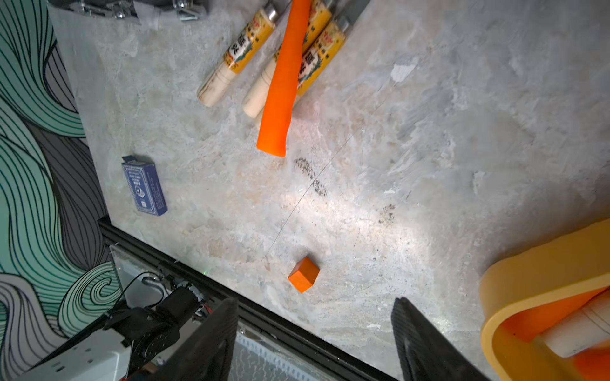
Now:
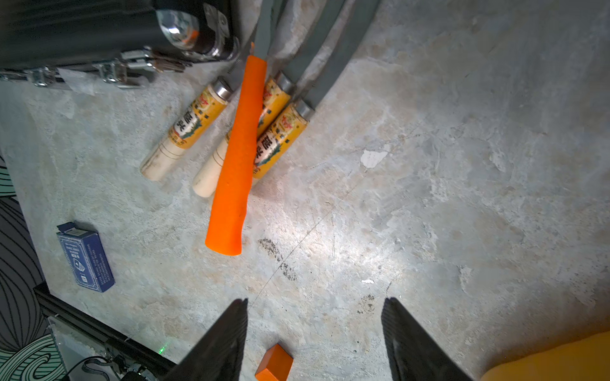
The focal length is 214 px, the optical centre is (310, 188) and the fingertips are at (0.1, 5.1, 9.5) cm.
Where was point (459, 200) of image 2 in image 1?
[478, 107]
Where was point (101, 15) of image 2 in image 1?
out of view
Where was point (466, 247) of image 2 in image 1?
[481, 152]
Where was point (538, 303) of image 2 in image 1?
[543, 201]
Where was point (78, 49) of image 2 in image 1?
out of view
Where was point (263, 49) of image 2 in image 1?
out of view
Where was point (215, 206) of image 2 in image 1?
[265, 116]
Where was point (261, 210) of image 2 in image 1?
[298, 131]
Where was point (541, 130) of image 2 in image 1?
[558, 31]
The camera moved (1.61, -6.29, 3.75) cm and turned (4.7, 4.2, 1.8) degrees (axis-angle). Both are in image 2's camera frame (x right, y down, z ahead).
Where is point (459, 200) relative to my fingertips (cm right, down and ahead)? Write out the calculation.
Match in image 1: (478, 107)
Lens distortion: small, but non-square pixels can throw off triangulation
Depth ≈ 16.3 cm
Right of the camera = (x - centre x) × depth / focal length = (459 - 310) × 16.3 / 214 = 11.3 cm
Down from the camera = (y - centre y) × depth / focal length = (200 - 188) × 16.3 / 214 = 0.9 cm
Offset = (right, down, depth) - fingertips = (11.3, 0.9, 16.3) - (0.1, 5.1, 9.5) = (11.2, -4.2, 6.8) cm
Between the fingers? no
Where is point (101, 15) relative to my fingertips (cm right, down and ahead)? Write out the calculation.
Match in image 1: out of view, so can't triangulate
Depth ≈ 13.8 cm
Right of the camera ≈ -13.5 cm
Down from the camera ≈ -10.4 cm
Offset = (right, down, depth) - fingertips = (-13.5, -10.4, 13.8) - (0.1, 5.1, 9.5) = (-13.6, -15.5, 4.3) cm
Between the fingers? no
